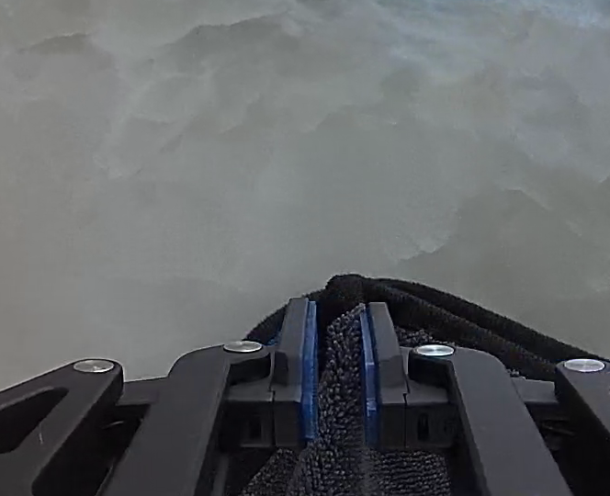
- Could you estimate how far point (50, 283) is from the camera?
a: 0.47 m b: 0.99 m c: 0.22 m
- c
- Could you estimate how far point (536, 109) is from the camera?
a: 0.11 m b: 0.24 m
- b
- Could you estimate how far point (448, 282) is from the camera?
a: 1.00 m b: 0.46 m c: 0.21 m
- c
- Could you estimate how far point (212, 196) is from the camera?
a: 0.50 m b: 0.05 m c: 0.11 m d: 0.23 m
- d
